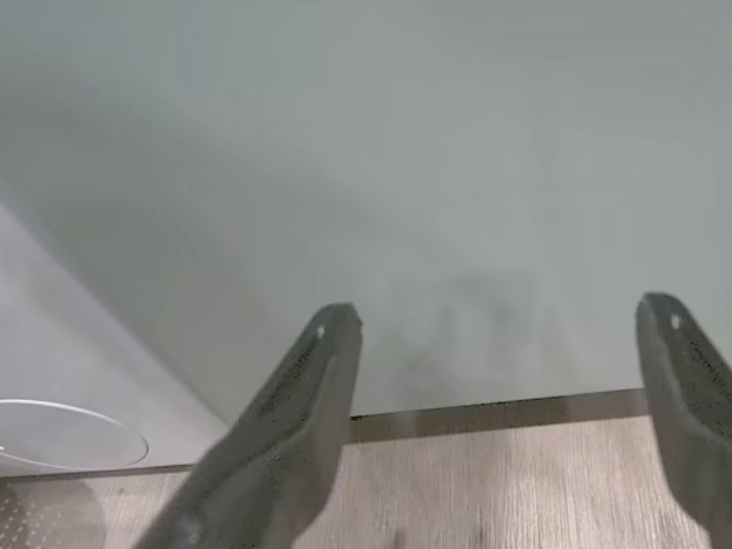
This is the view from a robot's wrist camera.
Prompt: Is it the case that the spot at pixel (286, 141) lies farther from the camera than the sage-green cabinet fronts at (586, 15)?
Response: Yes

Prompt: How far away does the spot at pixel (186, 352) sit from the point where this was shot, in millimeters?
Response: It's roughly 380 millimeters from the lens.

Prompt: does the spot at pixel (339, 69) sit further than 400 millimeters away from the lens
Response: No

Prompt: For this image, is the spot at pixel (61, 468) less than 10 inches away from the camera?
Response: No

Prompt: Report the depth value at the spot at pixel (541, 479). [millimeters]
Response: It's about 464 millimeters away.

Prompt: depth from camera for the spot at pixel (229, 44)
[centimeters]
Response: I'd say 22.4 centimeters.

